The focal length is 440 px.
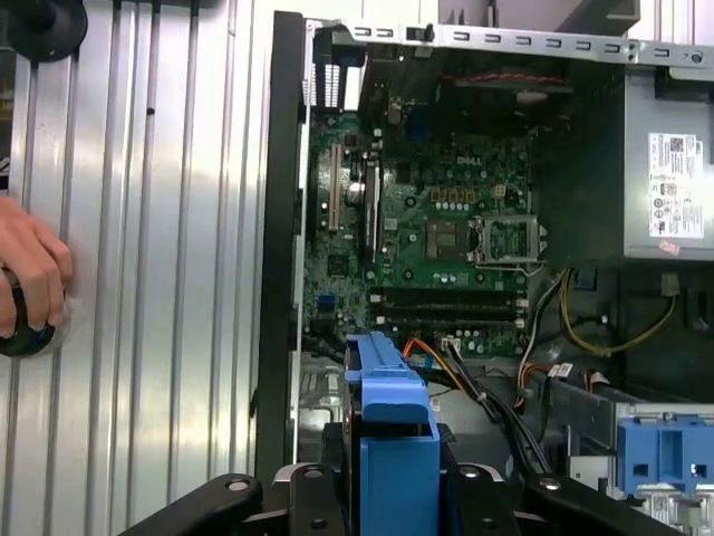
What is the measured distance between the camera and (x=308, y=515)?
0.301 feet

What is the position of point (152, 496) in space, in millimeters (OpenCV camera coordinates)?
(-206, 225, 444)

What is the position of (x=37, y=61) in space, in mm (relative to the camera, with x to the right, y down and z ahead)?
(-332, -222, 457)

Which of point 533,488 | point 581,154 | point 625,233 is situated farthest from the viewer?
point 581,154

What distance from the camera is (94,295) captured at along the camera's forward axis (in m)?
0.450

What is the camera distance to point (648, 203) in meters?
0.323

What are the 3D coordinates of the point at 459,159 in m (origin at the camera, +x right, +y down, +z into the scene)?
(0.108, -0.120, 0.461)

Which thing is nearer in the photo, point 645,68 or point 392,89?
point 645,68

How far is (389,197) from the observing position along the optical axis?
45.6 cm

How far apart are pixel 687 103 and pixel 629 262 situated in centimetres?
12.5

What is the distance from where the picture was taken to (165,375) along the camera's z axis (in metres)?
0.450

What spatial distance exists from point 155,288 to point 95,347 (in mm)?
85

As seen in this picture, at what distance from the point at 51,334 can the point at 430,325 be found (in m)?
0.370

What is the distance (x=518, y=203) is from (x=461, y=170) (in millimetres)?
69

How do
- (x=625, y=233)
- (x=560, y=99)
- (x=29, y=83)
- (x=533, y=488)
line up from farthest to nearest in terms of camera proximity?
(x=29, y=83), (x=560, y=99), (x=625, y=233), (x=533, y=488)

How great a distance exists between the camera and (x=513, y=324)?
0.456m

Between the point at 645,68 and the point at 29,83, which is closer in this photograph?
the point at 645,68

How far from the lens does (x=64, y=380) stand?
1.455ft

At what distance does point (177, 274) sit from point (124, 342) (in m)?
0.087

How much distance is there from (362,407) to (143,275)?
0.402 metres

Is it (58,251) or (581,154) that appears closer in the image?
(581,154)

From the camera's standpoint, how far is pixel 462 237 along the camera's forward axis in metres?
0.454

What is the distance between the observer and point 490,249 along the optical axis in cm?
45.7
